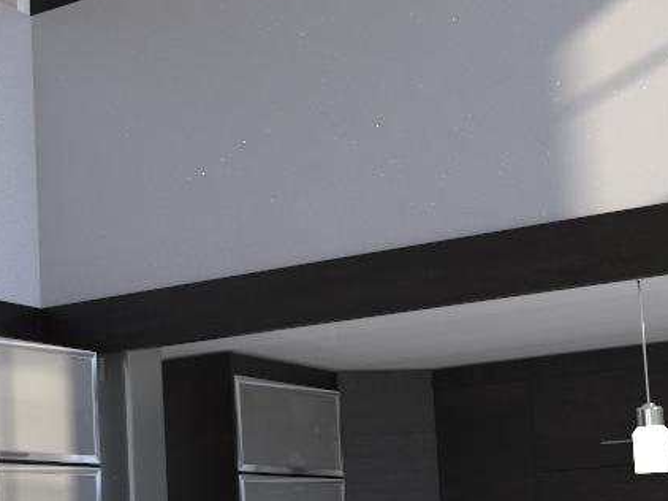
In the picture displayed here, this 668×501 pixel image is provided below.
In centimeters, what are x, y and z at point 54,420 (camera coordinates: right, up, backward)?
(-90, -54, -443)

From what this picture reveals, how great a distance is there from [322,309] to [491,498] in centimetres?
211

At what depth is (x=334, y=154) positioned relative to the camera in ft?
14.9

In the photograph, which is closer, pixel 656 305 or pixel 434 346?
pixel 656 305

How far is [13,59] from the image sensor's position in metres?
5.10

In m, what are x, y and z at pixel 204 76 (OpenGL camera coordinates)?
(-0.44, 0.58, -4.83)

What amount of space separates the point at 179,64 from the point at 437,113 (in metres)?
1.00

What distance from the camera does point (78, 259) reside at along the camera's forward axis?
496 centimetres

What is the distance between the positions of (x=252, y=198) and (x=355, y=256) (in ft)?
1.48

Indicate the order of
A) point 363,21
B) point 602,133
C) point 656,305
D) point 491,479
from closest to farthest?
point 602,133 < point 363,21 < point 656,305 < point 491,479

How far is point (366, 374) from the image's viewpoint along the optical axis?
6345 mm

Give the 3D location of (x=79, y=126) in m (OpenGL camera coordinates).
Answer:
(-0.91, 0.45, -5.05)

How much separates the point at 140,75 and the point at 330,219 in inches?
37.4

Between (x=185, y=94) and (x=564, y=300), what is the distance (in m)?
1.46

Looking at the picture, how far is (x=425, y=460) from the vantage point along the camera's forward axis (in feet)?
20.8

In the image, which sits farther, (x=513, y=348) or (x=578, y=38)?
(x=513, y=348)

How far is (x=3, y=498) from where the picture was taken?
4.14m

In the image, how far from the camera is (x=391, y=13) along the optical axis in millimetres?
4540

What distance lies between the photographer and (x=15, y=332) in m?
4.82

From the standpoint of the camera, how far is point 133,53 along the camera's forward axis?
4989 mm

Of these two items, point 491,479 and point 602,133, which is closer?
point 602,133

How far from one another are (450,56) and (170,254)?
114 centimetres

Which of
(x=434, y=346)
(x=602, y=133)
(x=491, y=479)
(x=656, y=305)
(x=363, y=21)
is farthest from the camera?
(x=491, y=479)
